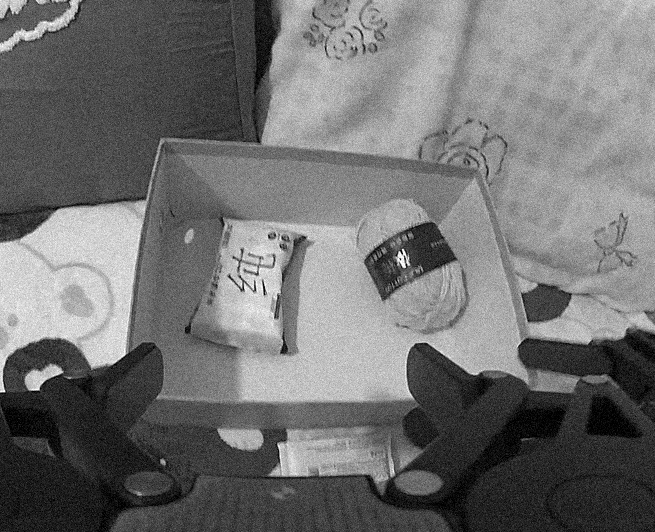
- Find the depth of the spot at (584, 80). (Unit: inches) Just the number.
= 14.0
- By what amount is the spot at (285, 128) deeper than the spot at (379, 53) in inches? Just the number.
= 2.5
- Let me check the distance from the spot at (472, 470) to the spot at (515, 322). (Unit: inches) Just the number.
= 12.1
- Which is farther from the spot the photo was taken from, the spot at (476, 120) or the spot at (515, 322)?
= spot at (476, 120)
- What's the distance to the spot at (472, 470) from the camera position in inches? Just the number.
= 2.6
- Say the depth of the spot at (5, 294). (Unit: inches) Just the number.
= 13.8
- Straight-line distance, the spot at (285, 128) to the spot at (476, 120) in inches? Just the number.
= 7.1
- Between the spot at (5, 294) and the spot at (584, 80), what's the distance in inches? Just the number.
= 22.6
